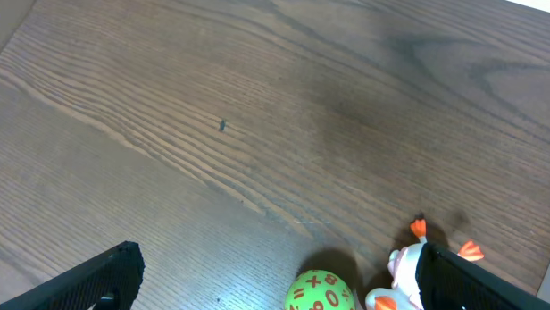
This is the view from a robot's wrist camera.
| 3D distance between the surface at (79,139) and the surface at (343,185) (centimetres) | 34.2 |
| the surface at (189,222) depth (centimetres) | 33.7 |
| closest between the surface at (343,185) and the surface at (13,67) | surface at (343,185) |
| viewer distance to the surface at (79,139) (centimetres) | 37.8 |
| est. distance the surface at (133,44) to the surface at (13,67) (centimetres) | 18.6 |
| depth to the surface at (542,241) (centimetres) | 28.8 |
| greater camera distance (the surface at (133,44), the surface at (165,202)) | surface at (133,44) |
